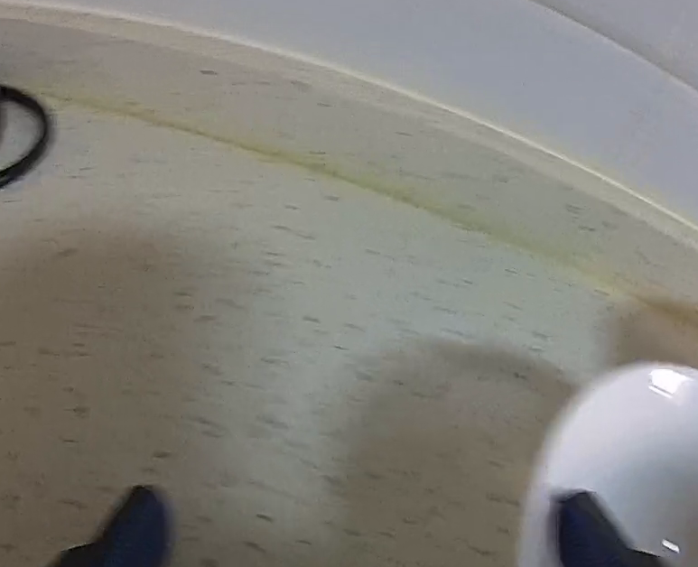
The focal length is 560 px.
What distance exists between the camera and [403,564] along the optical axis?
0.384ft

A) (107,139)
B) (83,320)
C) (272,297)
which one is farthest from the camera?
(107,139)

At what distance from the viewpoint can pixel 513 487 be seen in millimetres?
139

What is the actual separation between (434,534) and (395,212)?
117 mm

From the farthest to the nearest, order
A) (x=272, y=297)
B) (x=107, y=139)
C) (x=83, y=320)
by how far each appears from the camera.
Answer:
(x=107, y=139) → (x=272, y=297) → (x=83, y=320)

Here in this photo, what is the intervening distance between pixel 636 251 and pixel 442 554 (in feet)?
0.488

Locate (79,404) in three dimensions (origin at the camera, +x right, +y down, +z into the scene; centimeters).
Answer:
(-6.5, 2.8, 12.2)

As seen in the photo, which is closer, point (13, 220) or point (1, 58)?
point (13, 220)

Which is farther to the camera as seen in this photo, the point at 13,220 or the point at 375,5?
the point at 375,5

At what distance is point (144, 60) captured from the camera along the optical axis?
195 mm

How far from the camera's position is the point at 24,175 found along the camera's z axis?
6.54 inches

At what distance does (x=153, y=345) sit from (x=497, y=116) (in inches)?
5.69

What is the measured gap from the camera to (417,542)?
122 mm

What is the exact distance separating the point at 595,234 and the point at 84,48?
0.218 metres

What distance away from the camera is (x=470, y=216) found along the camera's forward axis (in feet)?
0.690

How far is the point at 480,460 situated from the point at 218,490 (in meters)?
0.069

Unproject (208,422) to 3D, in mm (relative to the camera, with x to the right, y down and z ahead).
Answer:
(-34, 33, 129)

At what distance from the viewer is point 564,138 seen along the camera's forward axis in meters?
0.197

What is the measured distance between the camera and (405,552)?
0.391 ft

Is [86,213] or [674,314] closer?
[86,213]

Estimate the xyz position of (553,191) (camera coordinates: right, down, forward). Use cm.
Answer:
(7.7, -3.6, 20.0)

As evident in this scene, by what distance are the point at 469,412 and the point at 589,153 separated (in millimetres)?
115

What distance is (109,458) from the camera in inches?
4.55
